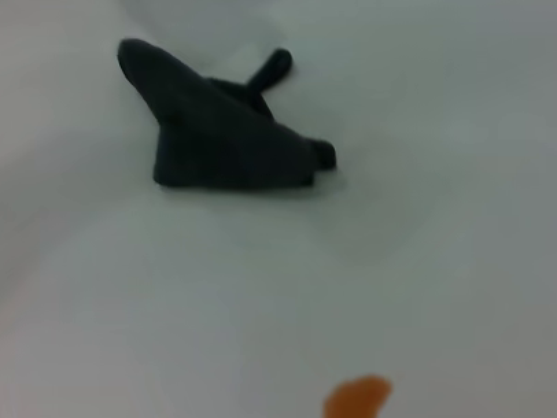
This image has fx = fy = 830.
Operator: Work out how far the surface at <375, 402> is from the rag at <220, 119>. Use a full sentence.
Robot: The distance separating the surface at <375, 402> and the rag at <220, 119> is roughly 177 millimetres.
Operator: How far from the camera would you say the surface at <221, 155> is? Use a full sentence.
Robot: The camera sees the surface at <221, 155> at a depth of 451 millimetres.
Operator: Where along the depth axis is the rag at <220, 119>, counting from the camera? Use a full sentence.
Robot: The camera is separated from the rag at <220, 119> by 453 millimetres.
